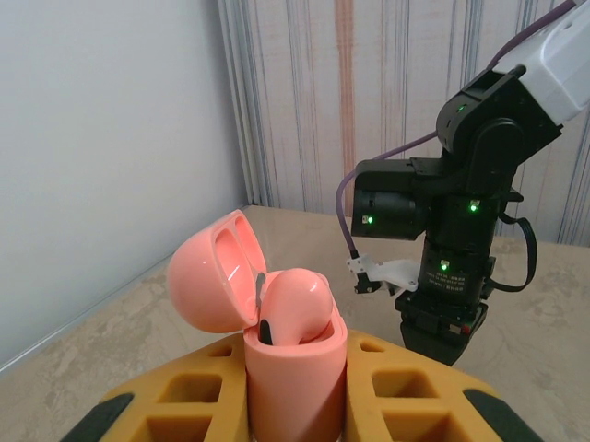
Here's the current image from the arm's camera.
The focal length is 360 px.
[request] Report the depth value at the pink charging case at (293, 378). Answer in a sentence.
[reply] The camera is separated from the pink charging case at (293, 378) by 6.5 centimeters.
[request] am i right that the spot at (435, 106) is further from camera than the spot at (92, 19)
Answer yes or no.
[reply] yes
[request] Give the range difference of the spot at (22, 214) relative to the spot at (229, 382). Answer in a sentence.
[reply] The range offset of the spot at (22, 214) beyond the spot at (229, 382) is 46.4 centimeters.
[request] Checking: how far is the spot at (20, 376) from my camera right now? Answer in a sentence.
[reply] As far as I can tell, the spot at (20, 376) is 44.4 centimeters from the camera.
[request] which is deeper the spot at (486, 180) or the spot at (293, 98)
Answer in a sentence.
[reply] From the camera's viewpoint, the farther of the spot at (486, 180) and the spot at (293, 98) is the spot at (293, 98).
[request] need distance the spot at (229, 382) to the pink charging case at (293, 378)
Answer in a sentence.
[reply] The vector from the spot at (229, 382) to the pink charging case at (293, 378) has a length of 1.2 centimeters.
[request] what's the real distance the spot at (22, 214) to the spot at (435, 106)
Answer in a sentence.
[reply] The vector from the spot at (22, 214) to the spot at (435, 106) has a length of 71.4 centimeters.
